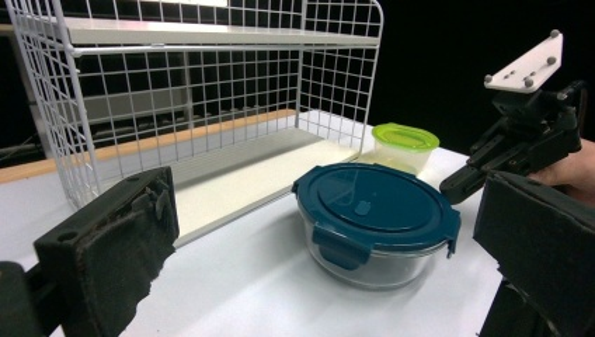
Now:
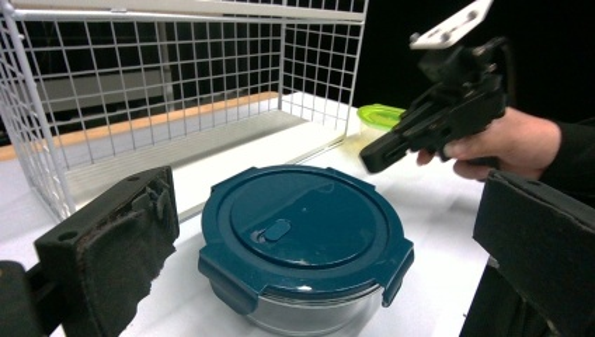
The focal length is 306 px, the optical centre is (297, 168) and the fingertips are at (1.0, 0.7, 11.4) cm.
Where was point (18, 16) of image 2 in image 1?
[77, 53]
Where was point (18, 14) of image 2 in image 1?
[77, 52]
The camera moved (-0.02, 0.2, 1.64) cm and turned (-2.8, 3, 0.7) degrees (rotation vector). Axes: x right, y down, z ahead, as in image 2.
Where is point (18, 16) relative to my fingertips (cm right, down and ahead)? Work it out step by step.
Same point in image 1: (77, 53)
Lens distortion: small, but there's too little parallax to triangulate reliably
Estimated depth: about 16.5 cm
Right of the camera = (x - centre x) * depth / focal length = (18 - 297) * 16.5 / 306 = -15.0 cm
Down from the camera = (y - centre y) * depth / focal length = (16 - 168) * 16.5 / 306 = -8.2 cm
Offset = (right, down, depth) - fingertips = (-15.0, -8.2, 16.5) - (1.0, 0.7, 11.4) = (-16.0, -8.9, 5.1) cm
Between the fingers? no
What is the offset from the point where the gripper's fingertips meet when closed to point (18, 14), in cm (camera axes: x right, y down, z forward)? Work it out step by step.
Same point in image 1: (77, 52)
Lens distortion: small, but there's too little parallax to triangulate reliably
Estimated depth: about 16.5 cm
Right of the camera = (x - centre x) * depth / focal length = (18 - 297) * 16.5 / 306 = -15.0 cm
Down from the camera = (y - centre y) * depth / focal length = (14 - 168) * 16.5 / 306 = -8.3 cm
Offset = (right, down, depth) - fingertips = (-15.0, -8.3, 16.5) - (1.0, 0.7, 11.4) = (-16.0, -9.0, 5.1) cm
Between the fingers? no
